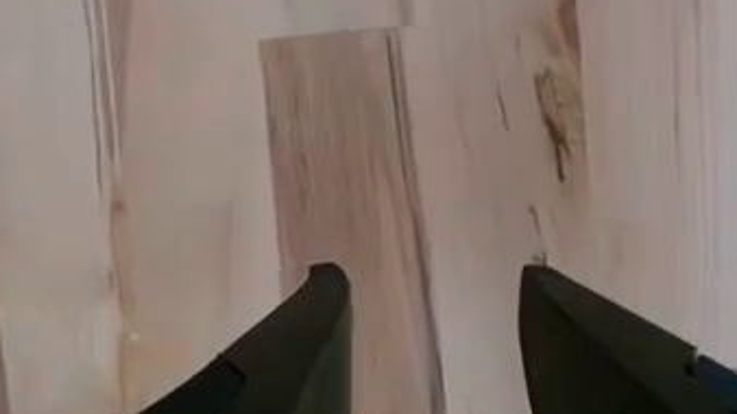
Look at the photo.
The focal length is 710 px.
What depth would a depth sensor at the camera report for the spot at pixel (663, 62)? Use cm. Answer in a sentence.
Its depth is about 19 centimeters.

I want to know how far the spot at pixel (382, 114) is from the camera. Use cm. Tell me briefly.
Approximately 20 centimeters.

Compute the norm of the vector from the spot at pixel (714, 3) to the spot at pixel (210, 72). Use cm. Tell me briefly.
Approximately 14 centimeters.

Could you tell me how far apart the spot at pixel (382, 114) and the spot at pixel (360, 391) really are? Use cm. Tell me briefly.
Somewhere around 8 centimeters.

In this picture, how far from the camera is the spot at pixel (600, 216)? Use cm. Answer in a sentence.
That's 19 centimeters.

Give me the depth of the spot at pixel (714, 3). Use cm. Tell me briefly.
18 centimeters, roughly.

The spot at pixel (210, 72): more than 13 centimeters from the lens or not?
Yes.

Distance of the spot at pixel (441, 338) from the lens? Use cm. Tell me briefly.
20 centimeters from the camera.

